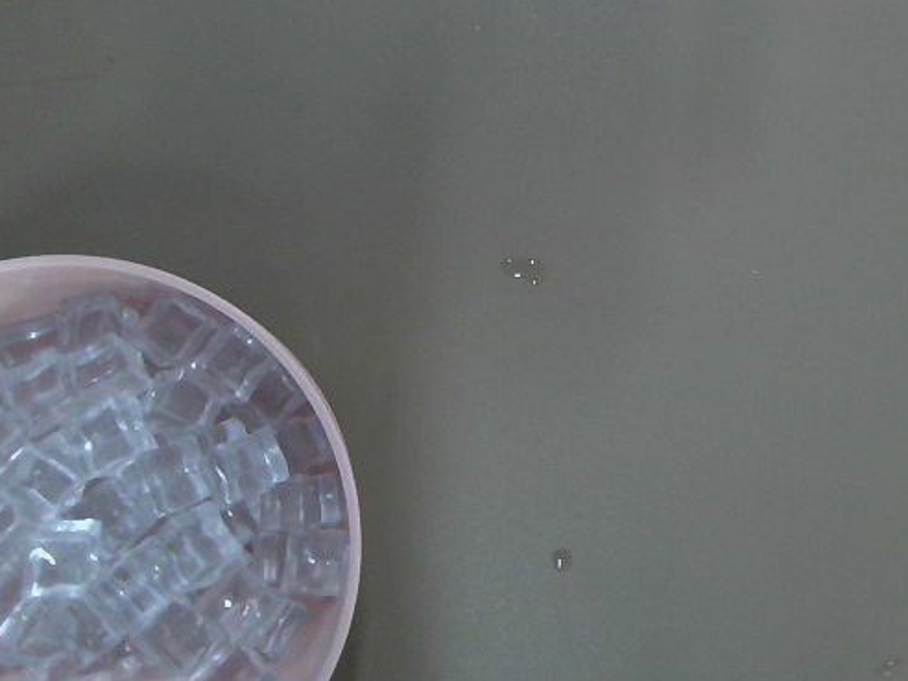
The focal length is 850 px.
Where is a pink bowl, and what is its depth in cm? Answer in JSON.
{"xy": [21, 286], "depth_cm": 30.6}
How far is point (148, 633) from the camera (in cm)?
31.7
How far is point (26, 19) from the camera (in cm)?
38.3
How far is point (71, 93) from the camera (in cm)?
38.3
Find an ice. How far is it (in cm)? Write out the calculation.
Position in the image: (250, 462)
Opposite edges: (218, 477), (280, 453)
Size in the image = √((280 - 218)² + (477 - 453)²) = 66 px
True size ≈ 2.4 cm
Distance from the camera = focal length × true size / size in the image = 850 × 2.4 / 66 = 30.9 cm
